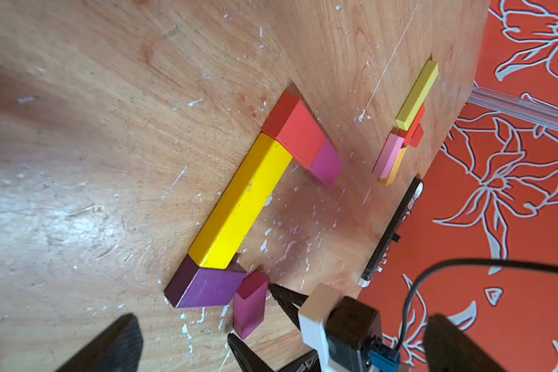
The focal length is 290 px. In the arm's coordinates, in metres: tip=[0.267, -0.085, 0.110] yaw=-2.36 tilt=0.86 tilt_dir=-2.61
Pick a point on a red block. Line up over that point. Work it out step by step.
Red block: at (299, 128)
Spot straight below the gripper: (139, 192)
Offset right in the picture ≈ 0.106 m
Offset up in the picture ≈ -0.008 m (as if seen from straight overhead; perspective puts the point's pixel above the landing spot)
Picture right, in the arm's axes = (cos(yaw), sin(yaw)) = (cos(-2.36), sin(-2.36)) = (-0.710, -0.704)
Picture up, in the arm's axes = (-sin(yaw), cos(yaw)) = (0.704, -0.710)
Move = offset right · picture right + offset up · picture up = 0.106 · (-0.710, -0.704) + (-0.008) · (0.704, -0.710) = (-0.081, -0.069) m
Target = tip + move = (0.267, -0.085) + (-0.081, -0.069) = (0.186, -0.154) m
Length of the move = √((-0.081)² + (-0.069)²) = 0.106 m
Lined up before the move (within 0.02 m)? 0.106 ≥ 0.02, so no
